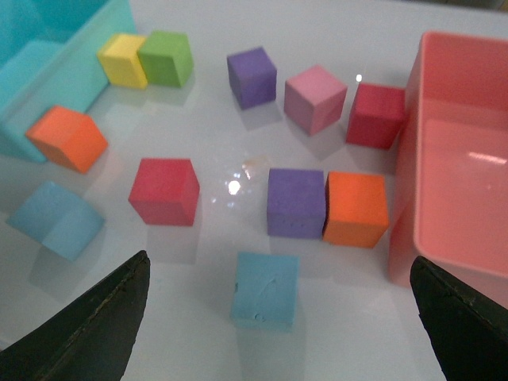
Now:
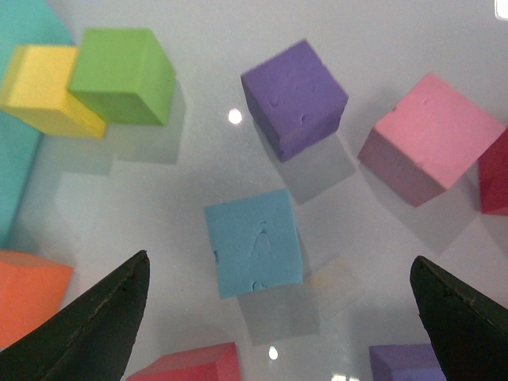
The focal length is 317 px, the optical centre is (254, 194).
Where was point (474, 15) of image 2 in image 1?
[353, 26]
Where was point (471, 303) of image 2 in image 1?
on the gripper
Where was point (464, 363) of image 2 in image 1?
on the gripper
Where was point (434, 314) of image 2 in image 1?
on the gripper
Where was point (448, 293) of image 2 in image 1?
on the gripper
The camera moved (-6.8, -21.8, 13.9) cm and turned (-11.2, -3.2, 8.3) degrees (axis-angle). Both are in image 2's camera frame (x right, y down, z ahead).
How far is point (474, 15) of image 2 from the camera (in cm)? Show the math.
In image 1: (353, 26)
Lens distortion: small
With the camera's turn undone = (353, 26) rotated by (11.2, 3.2, -8.3) degrees = (354, -85)
Parallax in x = 354 - 474 = -120 px
Pixels from centre = 354 - 254 = 100 px
Depth = (focal length × move right - pixels from centre × move ahead) / parallax = (317 × (-6.8) - 100 × 13.9) / (-120) = (-2155.6 - 1390) / (-120) = -3545.6 / (-120) = 29.5 cm
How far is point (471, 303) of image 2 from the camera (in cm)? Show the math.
In image 1: it moves with the camera, so can't triangulate
Depth ≈ 7.6 cm
